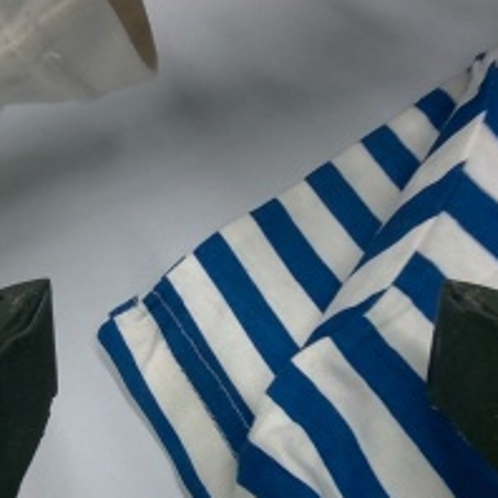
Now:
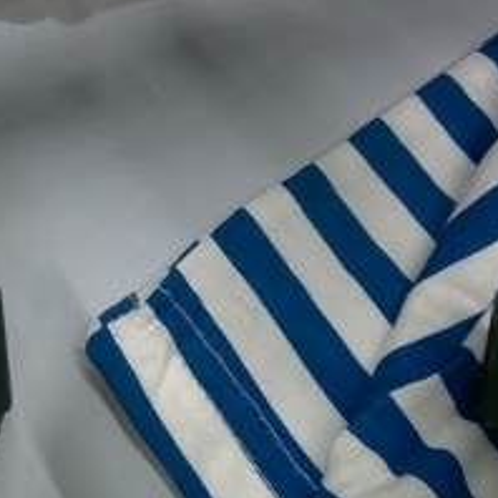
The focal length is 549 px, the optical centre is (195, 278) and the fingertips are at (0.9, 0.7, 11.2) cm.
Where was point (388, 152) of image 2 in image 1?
[335, 187]
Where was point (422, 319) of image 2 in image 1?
[339, 304]
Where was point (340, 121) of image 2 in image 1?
[301, 165]
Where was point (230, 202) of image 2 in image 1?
[208, 228]
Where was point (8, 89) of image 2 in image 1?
[54, 145]
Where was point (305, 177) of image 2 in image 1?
[268, 208]
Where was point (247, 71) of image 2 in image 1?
[232, 127]
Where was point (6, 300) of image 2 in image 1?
[53, 291]
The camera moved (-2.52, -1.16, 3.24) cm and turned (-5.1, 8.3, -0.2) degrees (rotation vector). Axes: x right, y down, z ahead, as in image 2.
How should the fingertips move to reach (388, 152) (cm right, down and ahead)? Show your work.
Match in image 1: (335, 187)
Lens distortion: small
With the camera's turn undone = (335, 187) rotated by (5.1, -8.3, 0.2) degrees = (255, 139)
Shift in x = 255 - 388 = -133 px
Pixels from centre = 255 - 195 = 60 px
Depth = (focal length × move right - pixels from centre × move ahead) / shift = (549 × (-2.52) - 60 × 3.24) / (-133) = (-1383.48 - 194.4) / (-133) = -1577.88 / (-133) = 11.9 cm
Right of the camera = (x - centre x) × depth / focal length = (388 - 195) × 11.9 / 549 = 4.2 cm
Down from the camera = (y - centre y) × depth / focal length = (152 - 278) × 11.9 / 549 = -2.7 cm
From the fingertips = (right, down, depth) - fingertips = (4.2, -2.7, 11.9) - (0.9, 0.7, 11.2) = (3.3, -3.4, 0.7) cm
Is that point where the fingertips would close? no
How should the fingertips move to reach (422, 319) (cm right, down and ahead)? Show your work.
Match in image 1: (339, 304)
Lens distortion: small
With the camera's turn undone = (339, 304) rotated by (5.1, -8.3, 0.2) degrees = (256, 255)
Shift in x = 256 - 422 = -166 px
Pixels from centre = 256 - 195 = 61 px
Depth = (focal length × move right - pixels from centre × move ahead) / shift = (549 × (-2.52) - 61 × 3.24) / (-166) = (-1383.48 - 197.64) / (-166) = -1581.12 / (-166) = 9.5 cm
Right of the camera = (x - centre x) × depth / focal length = (422 - 195) × 9.5 / 549 = 3.9 cm
Down from the camera = (y - centre y) × depth / focal length = (319 - 278) × 9.5 / 549 = 0.7 cm
From the fingertips = (right, down, depth) - fingertips = (3.9, 0.7, 9.5) - (0.9, 0.7, 11.2) = (3.0, 0.0, -1.7) cm
Is that point where the fingertips would close? maybe
